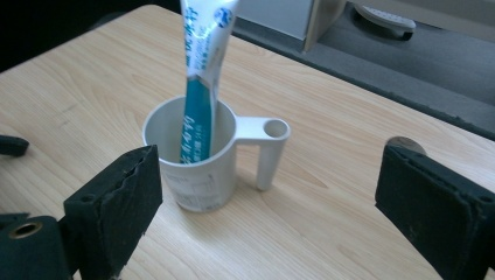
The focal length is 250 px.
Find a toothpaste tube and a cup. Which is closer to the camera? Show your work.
Toothpaste tube: at (208, 14), depth ≈ 16.7 cm
Cup: at (200, 182), depth ≈ 20.3 cm
Comparison: 16.7 < 20.3
Answer: toothpaste tube
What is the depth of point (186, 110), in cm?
19.5
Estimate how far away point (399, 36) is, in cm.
168.2
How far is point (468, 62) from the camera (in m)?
1.53
